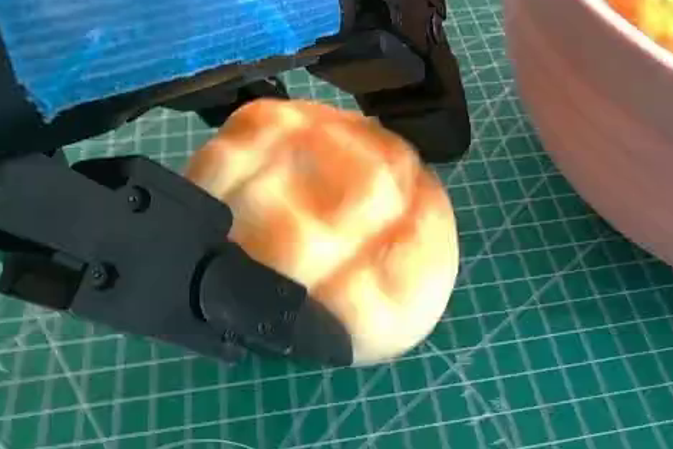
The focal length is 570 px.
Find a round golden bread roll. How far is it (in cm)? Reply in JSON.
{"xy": [327, 224], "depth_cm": 13.4}
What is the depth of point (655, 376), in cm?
16.0
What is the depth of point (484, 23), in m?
0.250
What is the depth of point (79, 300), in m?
0.074
